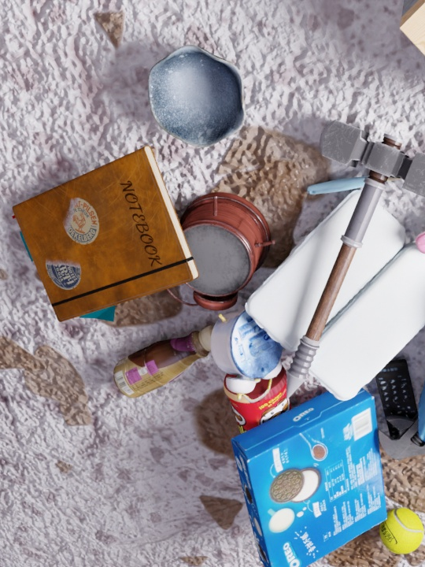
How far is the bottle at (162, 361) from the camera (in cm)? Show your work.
Edges: (115, 382), (210, 338)
Real size ≈ 14.5 cm
Size in pixels = √((210 − 115)² + (382 − 338)²) = 105 px
Focal length ≈ 720 px
Distance = focal length × real size / size in pixels = 720 × 14.5 / 105 = 99.4 cm
